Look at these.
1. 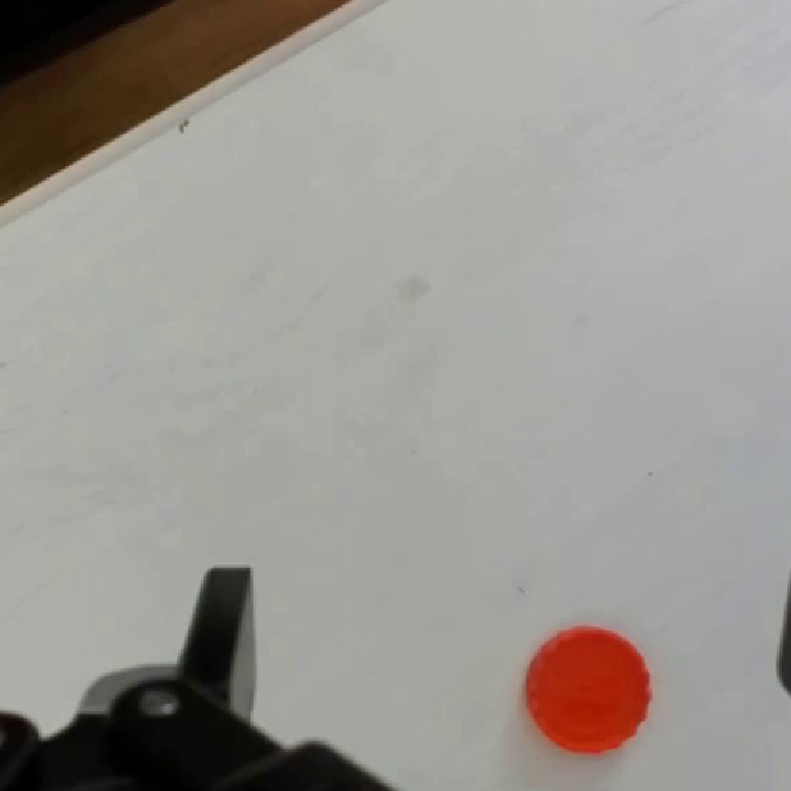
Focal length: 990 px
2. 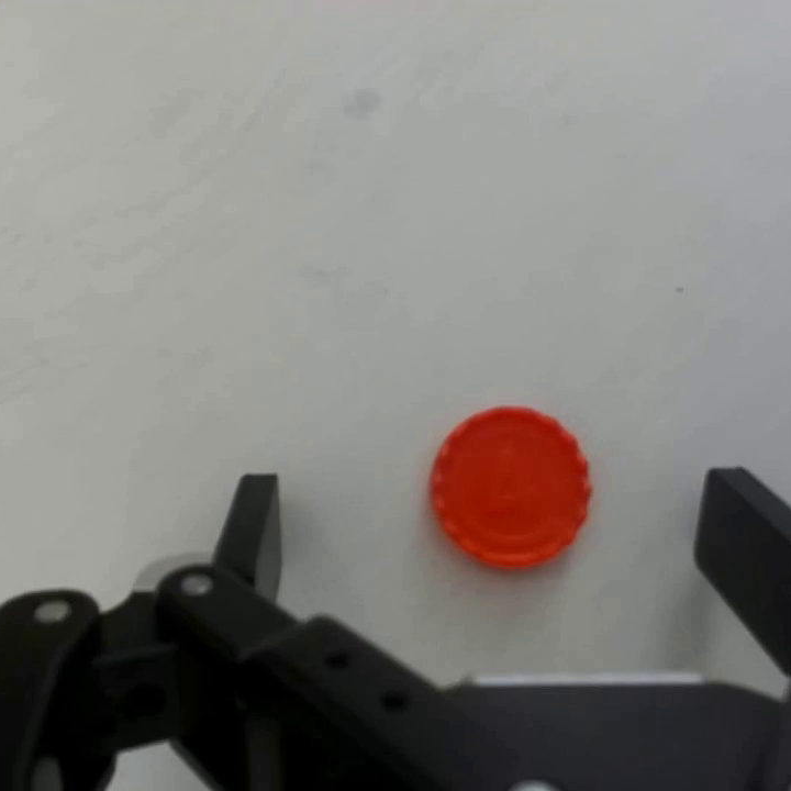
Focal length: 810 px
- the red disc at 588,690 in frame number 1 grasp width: 1.3 inches.
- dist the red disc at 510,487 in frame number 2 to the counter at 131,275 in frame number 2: 3.5 inches.
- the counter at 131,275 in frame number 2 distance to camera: 6.4 inches.
